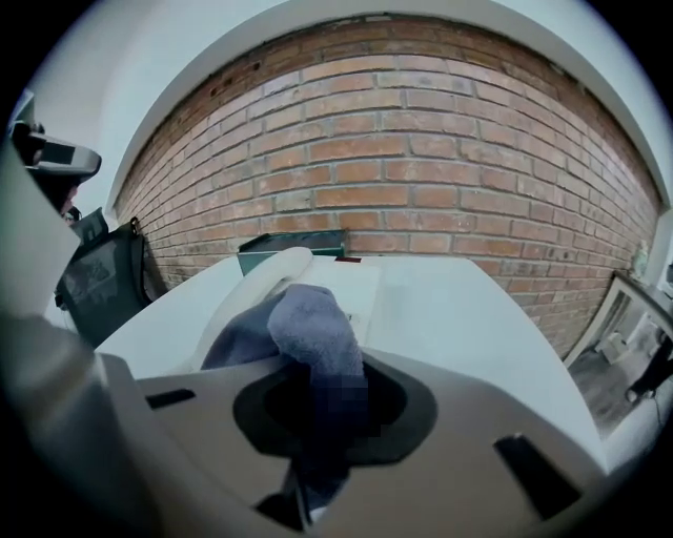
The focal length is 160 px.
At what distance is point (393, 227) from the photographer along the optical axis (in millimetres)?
382

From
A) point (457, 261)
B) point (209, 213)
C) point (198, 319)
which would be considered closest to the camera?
point (198, 319)

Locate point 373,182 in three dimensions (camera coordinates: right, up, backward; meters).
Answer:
(0.084, 0.206, -0.348)

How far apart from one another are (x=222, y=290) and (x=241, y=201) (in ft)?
0.980

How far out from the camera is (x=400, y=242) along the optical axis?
0.394m

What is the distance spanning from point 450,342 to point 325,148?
459 mm

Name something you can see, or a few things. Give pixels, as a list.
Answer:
- blue-grey cloth [304, 335]

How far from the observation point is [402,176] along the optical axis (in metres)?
0.327

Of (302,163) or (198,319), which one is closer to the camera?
(198,319)

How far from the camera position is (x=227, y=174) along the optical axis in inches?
16.31

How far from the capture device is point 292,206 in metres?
0.417

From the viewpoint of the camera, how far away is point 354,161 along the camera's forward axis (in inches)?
13.24

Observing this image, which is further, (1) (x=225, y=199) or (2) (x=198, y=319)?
(1) (x=225, y=199)

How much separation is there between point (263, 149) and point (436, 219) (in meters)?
0.503

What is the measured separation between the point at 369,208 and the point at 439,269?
0.733 ft

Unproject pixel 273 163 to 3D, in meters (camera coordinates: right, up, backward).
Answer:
(-0.179, 0.291, -0.375)

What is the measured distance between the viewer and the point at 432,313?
0.221 m

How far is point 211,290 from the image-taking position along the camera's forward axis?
326 mm
